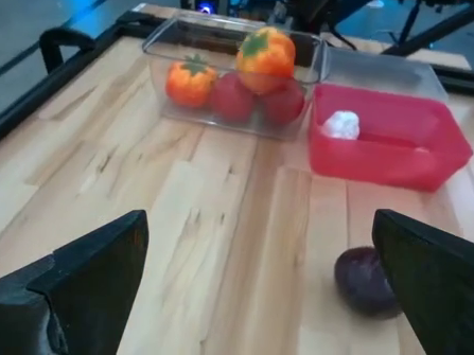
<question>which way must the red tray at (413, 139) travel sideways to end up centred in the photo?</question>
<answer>Left.</answer>
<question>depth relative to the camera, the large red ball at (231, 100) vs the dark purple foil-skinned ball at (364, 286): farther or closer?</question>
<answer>Farther.</answer>
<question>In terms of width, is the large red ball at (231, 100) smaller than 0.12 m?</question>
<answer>Yes.</answer>
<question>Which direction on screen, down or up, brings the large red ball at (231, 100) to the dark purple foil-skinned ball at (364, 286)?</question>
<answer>Down.</answer>
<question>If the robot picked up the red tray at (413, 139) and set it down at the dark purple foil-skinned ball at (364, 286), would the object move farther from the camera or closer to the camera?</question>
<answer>Closer.</answer>
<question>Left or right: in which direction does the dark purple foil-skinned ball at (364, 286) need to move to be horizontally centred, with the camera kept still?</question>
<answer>Left.</answer>
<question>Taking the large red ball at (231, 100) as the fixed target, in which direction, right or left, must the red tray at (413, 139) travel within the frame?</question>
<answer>Left.</answer>
